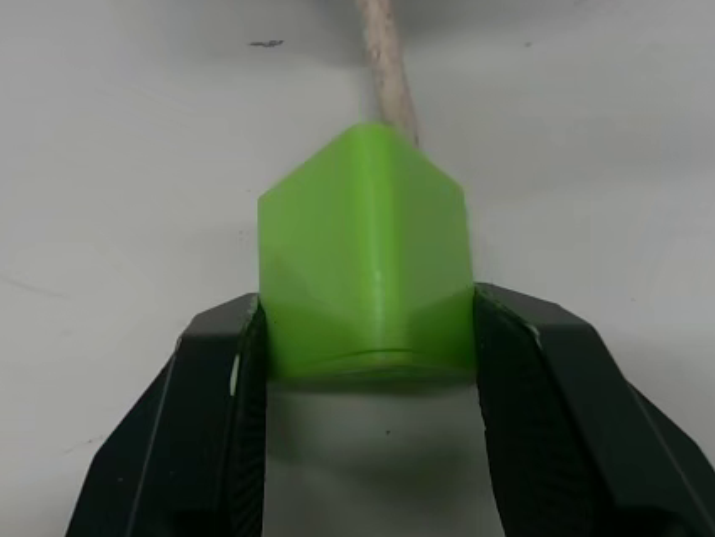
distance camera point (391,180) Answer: about 3.4 inches
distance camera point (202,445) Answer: about 2.5 inches
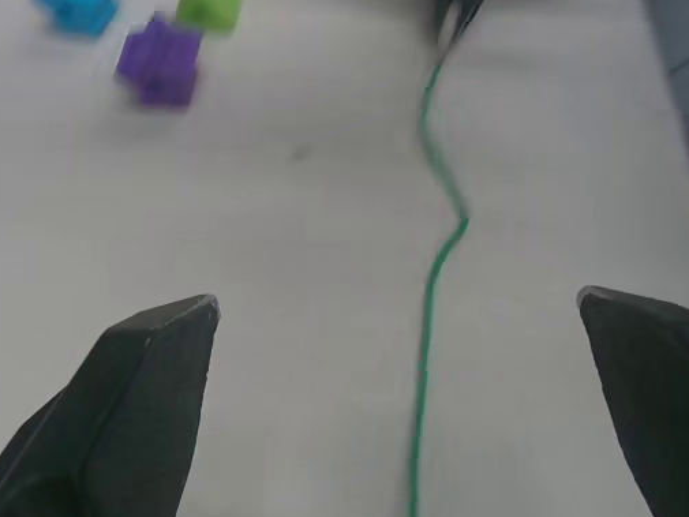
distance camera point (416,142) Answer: about 9.7 inches
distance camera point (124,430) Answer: about 2.5 inches
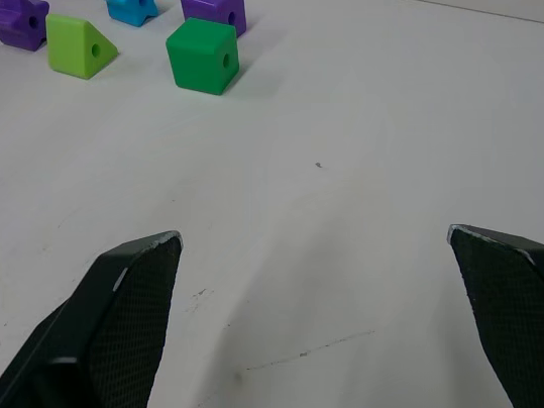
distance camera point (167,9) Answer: about 12.2 inches
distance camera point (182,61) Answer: about 8.7 inches
